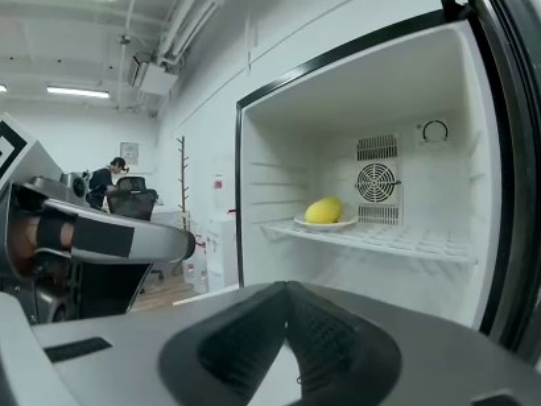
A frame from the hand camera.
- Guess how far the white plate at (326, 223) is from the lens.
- Around 33.9 centimetres.
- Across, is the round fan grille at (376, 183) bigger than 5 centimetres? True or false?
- True.
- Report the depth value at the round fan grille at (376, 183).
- Around 39.7 centimetres.
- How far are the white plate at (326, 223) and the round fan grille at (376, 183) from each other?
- Around 14.9 centimetres.
